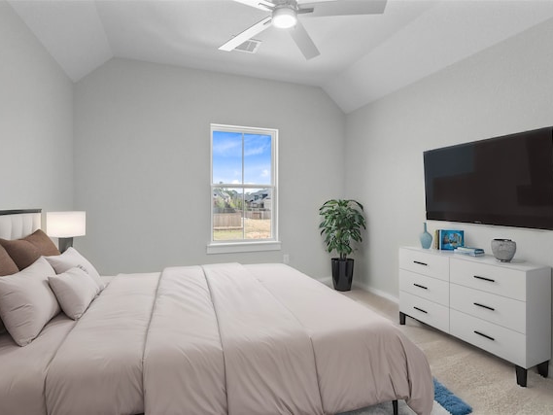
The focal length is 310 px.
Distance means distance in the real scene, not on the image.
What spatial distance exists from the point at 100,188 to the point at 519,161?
4.11 m

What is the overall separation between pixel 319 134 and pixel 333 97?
590 millimetres

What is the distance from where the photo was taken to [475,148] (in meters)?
2.75

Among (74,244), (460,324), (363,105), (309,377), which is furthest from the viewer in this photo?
(363,105)

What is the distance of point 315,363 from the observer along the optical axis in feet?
4.82

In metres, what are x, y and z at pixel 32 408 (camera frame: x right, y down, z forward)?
(-0.94, 0.78, 1.18)

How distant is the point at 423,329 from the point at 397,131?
225cm

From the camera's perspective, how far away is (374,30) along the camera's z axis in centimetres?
306

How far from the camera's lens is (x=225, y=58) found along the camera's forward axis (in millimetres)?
3626

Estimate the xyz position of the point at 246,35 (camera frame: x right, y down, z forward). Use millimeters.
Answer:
(-227, -1295, 2315)

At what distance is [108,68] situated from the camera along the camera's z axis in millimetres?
3570

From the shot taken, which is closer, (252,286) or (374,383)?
(374,383)

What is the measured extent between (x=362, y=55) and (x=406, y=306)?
2.84 meters

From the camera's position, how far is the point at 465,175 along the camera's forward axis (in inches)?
113

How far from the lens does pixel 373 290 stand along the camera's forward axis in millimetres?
4218

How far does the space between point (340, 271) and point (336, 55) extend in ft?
9.01

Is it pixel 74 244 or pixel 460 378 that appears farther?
pixel 74 244

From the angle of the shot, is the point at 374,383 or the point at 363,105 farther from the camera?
the point at 363,105

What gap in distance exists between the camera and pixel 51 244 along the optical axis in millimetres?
2316

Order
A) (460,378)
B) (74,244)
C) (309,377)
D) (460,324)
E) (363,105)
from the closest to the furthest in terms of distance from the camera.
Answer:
1. (309,377)
2. (460,378)
3. (460,324)
4. (74,244)
5. (363,105)

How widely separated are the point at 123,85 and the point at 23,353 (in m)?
3.18

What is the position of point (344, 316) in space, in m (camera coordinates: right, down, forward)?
(0.38, 0.61, 1.74)

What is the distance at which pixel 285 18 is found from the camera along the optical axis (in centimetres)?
206
